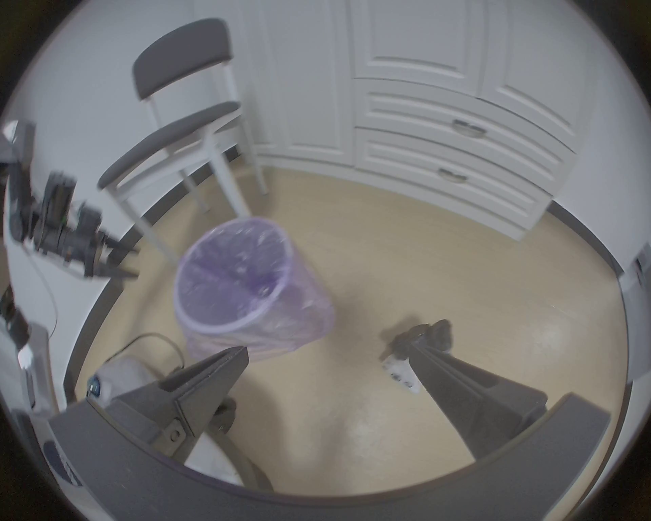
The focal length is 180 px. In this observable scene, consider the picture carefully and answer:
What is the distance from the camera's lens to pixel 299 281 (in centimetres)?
25.5

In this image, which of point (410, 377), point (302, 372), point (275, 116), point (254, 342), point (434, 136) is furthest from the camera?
point (275, 116)

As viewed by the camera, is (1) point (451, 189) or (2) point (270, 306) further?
(1) point (451, 189)

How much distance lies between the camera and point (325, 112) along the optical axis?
57.2 cm

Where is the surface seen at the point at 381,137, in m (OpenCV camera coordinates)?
(0.210, -0.458, 0.557)

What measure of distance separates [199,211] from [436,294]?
43.63 inches

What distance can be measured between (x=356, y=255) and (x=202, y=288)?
42.8cm

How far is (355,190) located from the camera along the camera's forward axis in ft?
2.48

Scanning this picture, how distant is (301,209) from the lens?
2.311 ft

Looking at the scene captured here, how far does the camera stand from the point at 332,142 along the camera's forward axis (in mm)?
672

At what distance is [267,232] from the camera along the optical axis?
11.97 inches

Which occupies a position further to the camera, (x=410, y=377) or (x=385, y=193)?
(x=385, y=193)

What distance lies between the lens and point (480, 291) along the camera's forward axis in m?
0.43

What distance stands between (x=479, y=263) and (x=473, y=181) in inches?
11.64

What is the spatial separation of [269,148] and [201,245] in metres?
0.81

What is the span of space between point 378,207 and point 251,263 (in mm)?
540

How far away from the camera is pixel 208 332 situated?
20.3 centimetres

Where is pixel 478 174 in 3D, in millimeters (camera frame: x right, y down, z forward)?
(537, -302, 455)

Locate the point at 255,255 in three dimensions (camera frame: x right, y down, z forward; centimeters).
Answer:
(-13.7, -1.1, 32.7)

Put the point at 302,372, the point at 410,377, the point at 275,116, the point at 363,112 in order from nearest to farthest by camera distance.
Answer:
the point at 410,377
the point at 302,372
the point at 363,112
the point at 275,116

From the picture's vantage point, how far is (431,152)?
503 millimetres

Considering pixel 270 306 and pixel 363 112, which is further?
pixel 363 112

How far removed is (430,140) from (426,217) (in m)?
0.29
